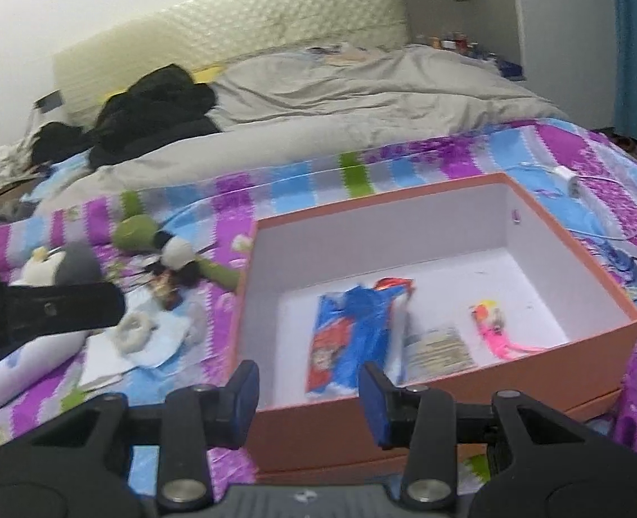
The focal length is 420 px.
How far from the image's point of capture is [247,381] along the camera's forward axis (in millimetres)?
121

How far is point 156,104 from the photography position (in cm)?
114.1

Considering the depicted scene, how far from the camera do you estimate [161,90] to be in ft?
3.799

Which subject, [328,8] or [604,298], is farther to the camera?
[328,8]

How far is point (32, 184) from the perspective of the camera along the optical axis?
156.6cm

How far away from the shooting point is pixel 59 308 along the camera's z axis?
4.99 inches

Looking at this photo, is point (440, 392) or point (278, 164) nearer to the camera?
point (440, 392)

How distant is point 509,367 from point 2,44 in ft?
8.690

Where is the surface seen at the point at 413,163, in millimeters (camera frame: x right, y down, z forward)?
(187, -189, 792)

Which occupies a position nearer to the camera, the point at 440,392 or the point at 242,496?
the point at 242,496

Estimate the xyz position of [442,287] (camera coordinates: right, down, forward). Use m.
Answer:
(0.159, 0.036, 0.521)

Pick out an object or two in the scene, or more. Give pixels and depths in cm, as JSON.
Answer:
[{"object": "shared orange box", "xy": [582, 282], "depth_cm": 34.6}]

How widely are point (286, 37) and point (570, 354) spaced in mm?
2002

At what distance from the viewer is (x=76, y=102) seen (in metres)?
1.847

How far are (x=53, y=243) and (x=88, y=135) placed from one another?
124.6 cm

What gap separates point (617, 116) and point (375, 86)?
1.789 m

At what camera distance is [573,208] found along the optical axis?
23.40 inches

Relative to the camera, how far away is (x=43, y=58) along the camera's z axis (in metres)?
1.728
